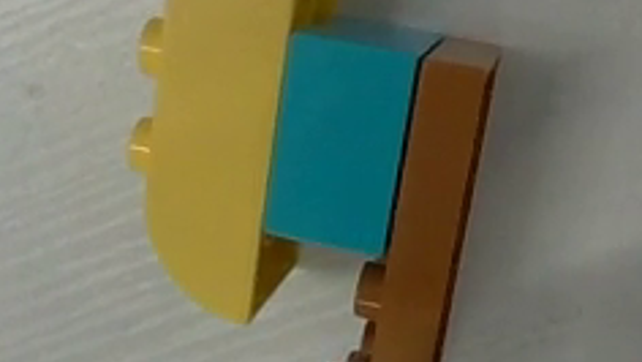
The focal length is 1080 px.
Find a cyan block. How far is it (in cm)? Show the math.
Position in the image: (346, 140)
Opposite edges: (315, 243), (366, 29)
Size in pixels = √((366 − 315)² + (243 − 29)²) = 220 px
True size ≈ 3.2 cm
Depth = focal length × true size / size in pixels = 1080 × 3.2 / 220 = 15.7 cm
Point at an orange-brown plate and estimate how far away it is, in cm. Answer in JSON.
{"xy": [431, 221], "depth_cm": 15.7}
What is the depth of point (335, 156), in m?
0.16
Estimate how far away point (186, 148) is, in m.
0.16
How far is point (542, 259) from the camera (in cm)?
18.9
